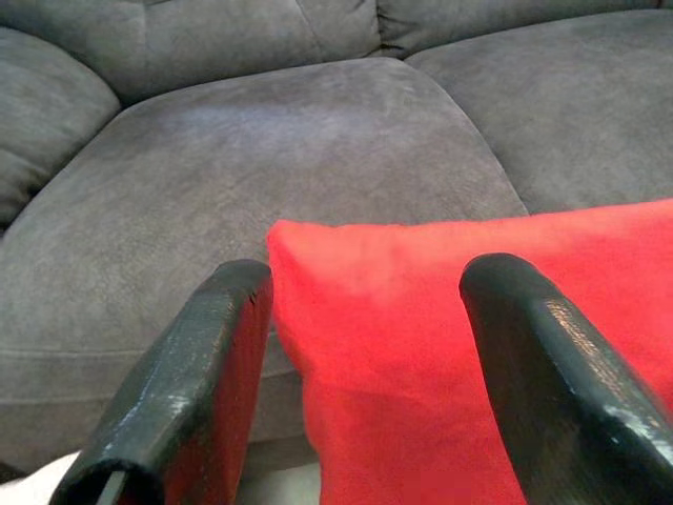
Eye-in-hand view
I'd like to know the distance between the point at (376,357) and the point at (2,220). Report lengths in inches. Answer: 15.5 inches
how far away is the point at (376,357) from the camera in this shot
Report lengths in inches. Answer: Depth: 10.3 inches.
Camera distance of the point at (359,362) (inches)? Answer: About 10.5 inches from the camera.
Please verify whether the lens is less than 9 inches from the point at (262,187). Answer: no
